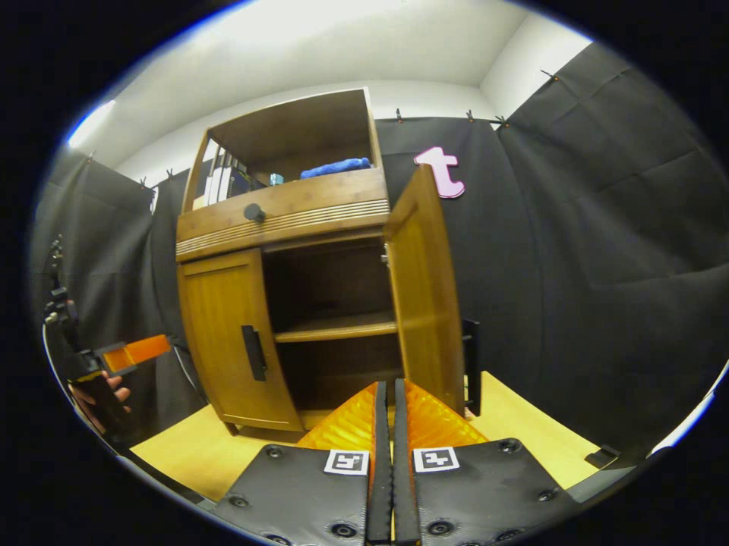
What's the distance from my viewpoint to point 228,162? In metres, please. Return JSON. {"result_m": 0.734}
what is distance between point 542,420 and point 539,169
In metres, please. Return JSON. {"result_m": 1.026}
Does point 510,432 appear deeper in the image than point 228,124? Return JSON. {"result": false}
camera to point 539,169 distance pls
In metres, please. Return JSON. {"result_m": 0.721}
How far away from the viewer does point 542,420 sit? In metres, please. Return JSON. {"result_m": 0.382}
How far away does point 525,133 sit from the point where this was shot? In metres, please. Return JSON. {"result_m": 0.738}
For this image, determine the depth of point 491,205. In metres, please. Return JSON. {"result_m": 0.841}
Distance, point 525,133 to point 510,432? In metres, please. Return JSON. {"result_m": 1.278}
